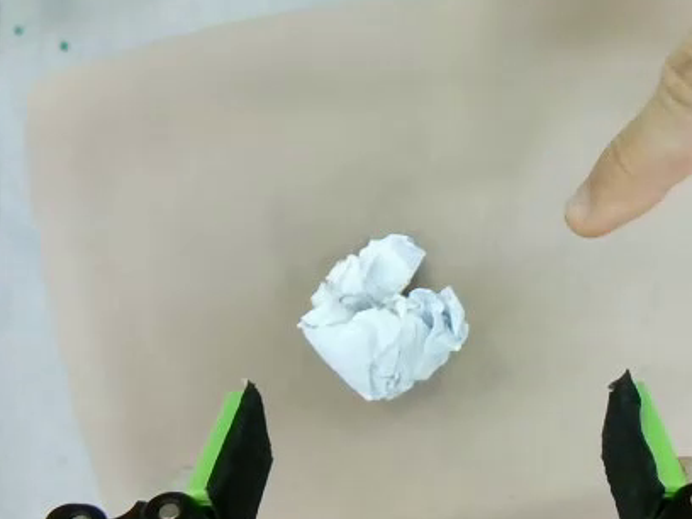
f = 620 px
Work out how far the crumpled white paper wad at (382, 318) is from the camera's viewpoint.
20.1 cm.
I wonder if the point at (270, 146) is further away from the camera than the point at (579, 211).
Yes.
Is the point at (445, 207) out past 50 cm from the camera?
No.
what is distance between the point at (579, 211) and the crumpled white paper wad at (382, 318)
7.8 cm.
Could you work out the distance between the point at (279, 182) and the point at (399, 273)?
5.8 cm.
Camera-to-point at (279, 182) range?
23.4 cm.
